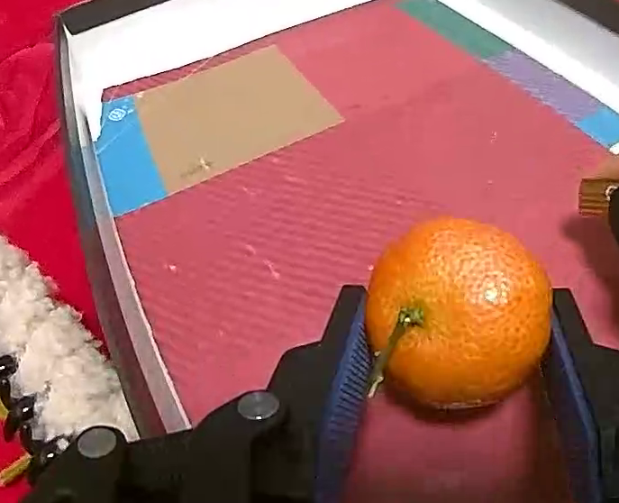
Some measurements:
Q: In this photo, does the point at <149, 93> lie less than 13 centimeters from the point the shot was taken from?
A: no
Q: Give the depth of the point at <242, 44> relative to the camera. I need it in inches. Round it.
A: 10 inches
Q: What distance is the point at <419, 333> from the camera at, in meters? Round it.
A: 0.10 meters
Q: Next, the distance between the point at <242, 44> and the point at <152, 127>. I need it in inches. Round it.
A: 3 inches
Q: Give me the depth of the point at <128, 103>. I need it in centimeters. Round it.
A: 23 centimeters
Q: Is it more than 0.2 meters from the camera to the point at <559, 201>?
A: no
